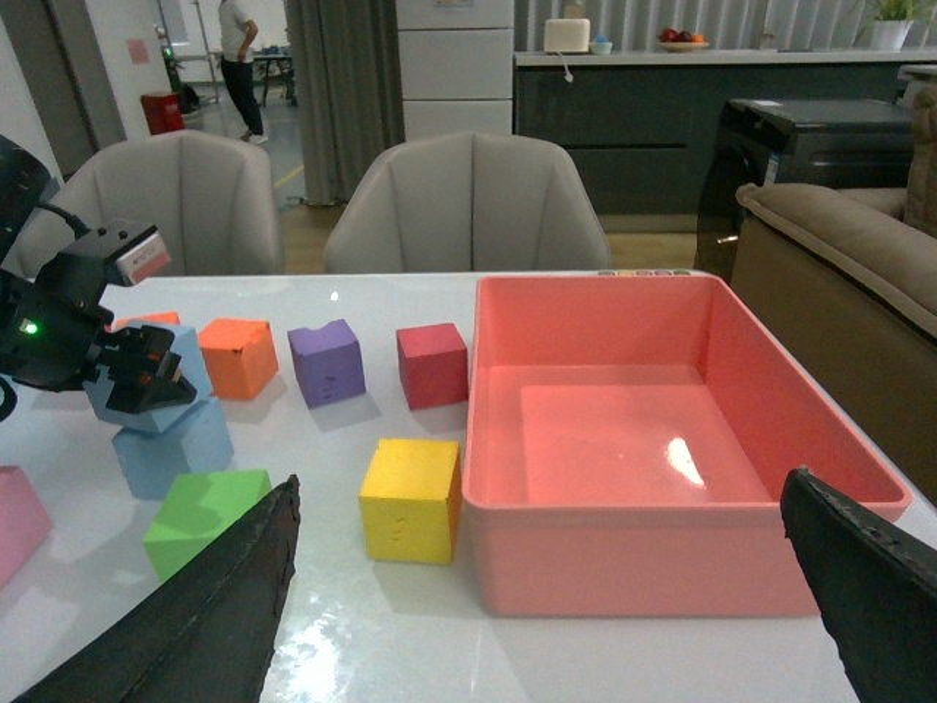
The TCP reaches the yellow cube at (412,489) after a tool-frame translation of 4.6 centimetres to the left, 19.8 centimetres down and 21.4 centimetres forward.
